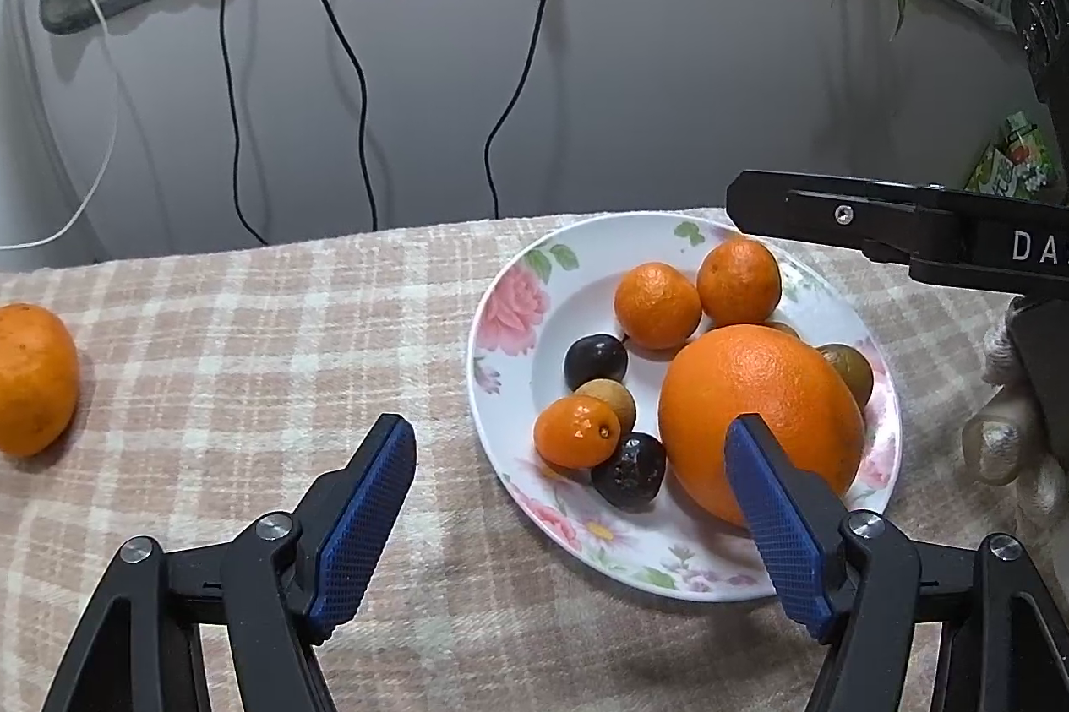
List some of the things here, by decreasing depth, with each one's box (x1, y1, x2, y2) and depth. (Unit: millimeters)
white floral plate: [467, 212, 901, 602], 223 mm
large orange fruit: [696, 236, 782, 326], 212 mm
large orange fruit: [614, 262, 702, 351], 211 mm
dark purple grape: [564, 334, 629, 391], 199 mm
green olive fruit: [575, 378, 637, 434], 181 mm
green olive fruit: [818, 344, 874, 409], 179 mm
dark purple grape: [592, 432, 667, 512], 159 mm
large orange fruit: [658, 325, 864, 526], 155 mm

